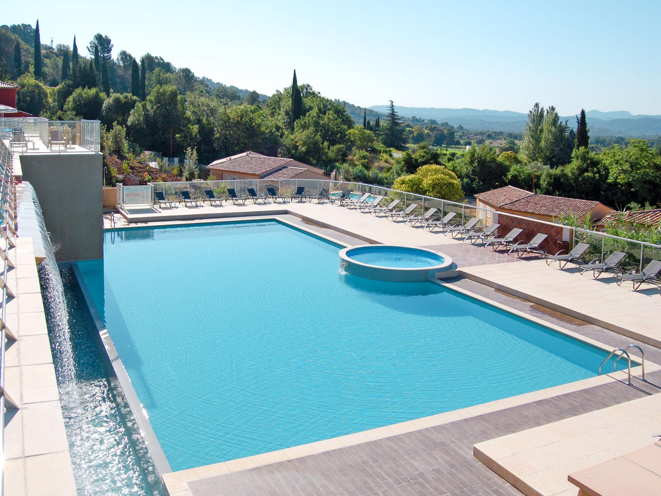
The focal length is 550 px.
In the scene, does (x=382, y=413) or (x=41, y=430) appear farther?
(x=382, y=413)

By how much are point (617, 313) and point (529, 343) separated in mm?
1873

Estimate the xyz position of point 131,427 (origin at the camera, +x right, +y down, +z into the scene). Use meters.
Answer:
(-2.35, 2.13, 6.48)

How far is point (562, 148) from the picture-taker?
5878cm

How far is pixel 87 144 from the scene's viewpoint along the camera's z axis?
561 inches

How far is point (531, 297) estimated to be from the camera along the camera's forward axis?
10.8 metres

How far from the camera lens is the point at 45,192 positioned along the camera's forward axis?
1318 centimetres

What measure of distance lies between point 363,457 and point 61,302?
6.06 m

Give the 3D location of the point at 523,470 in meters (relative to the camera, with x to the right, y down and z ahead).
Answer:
(1.79, 2.06, 5.07)

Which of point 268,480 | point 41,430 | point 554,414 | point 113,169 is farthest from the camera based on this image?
point 113,169

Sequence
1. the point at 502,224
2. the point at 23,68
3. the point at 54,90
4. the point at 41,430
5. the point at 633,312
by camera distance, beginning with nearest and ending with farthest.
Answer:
the point at 41,430, the point at 633,312, the point at 502,224, the point at 54,90, the point at 23,68

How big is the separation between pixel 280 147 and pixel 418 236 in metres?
33.7

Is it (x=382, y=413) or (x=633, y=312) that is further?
(x=633, y=312)

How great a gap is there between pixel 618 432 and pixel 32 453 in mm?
5592

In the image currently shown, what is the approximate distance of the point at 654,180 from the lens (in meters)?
40.5

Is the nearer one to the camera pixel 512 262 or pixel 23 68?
pixel 512 262

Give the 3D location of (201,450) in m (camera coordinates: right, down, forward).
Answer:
(-1.42, 2.24, 6.05)

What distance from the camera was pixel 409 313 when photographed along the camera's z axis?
10.7m

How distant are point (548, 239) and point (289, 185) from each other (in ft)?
38.1

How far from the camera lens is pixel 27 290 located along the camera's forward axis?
4738 millimetres

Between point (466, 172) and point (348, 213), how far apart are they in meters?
30.1

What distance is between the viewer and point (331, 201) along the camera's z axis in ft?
73.8

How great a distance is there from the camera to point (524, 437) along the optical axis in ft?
18.7
